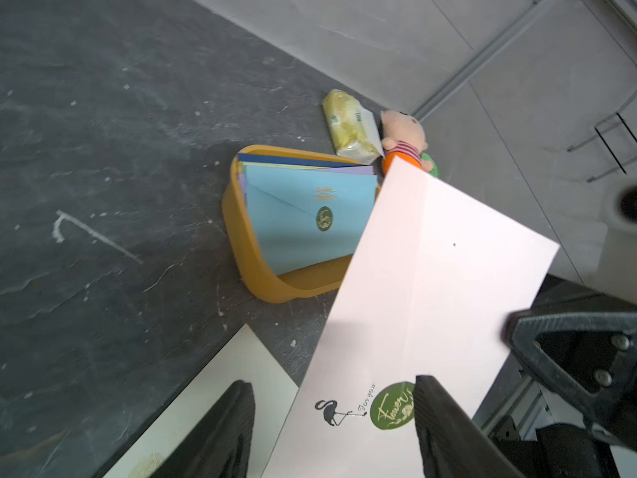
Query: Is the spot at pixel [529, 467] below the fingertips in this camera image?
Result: yes
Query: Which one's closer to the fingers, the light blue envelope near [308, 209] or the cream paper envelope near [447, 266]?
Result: the cream paper envelope
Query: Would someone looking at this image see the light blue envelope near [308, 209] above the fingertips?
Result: yes
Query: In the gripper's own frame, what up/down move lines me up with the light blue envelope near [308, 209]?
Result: down 1.1 inches
